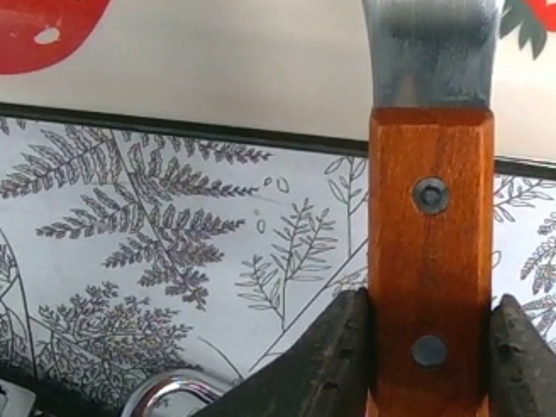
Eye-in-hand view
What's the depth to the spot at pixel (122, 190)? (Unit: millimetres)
Approx. 223 mm.
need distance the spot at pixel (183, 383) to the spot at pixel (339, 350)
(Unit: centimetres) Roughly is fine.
Approx. 16 cm.
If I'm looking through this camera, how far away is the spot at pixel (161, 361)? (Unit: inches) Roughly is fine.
Approx. 10 in.
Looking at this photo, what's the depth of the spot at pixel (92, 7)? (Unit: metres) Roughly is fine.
Approx. 0.19 m.
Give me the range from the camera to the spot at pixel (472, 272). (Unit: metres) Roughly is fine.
Approx. 0.13 m.
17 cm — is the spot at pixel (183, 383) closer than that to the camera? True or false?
False.
